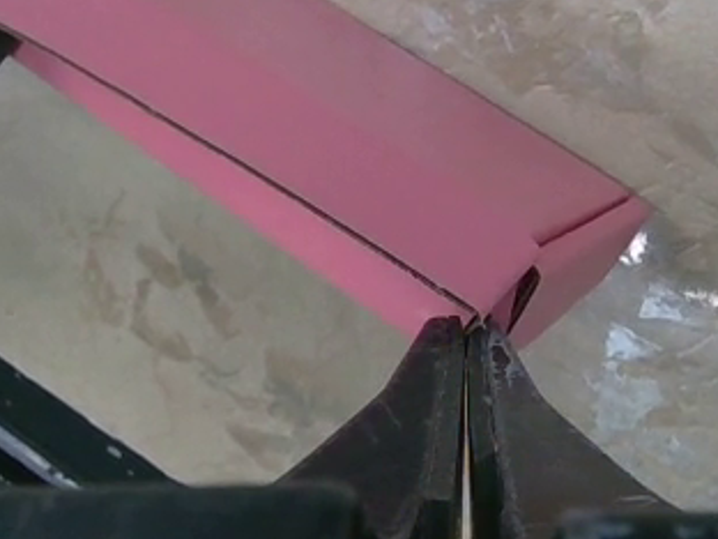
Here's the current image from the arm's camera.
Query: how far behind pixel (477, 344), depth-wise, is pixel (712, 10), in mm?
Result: 75
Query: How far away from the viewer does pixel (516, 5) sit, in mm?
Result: 226
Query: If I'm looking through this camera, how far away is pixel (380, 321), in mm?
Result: 266
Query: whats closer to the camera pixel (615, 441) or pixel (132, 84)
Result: pixel (132, 84)
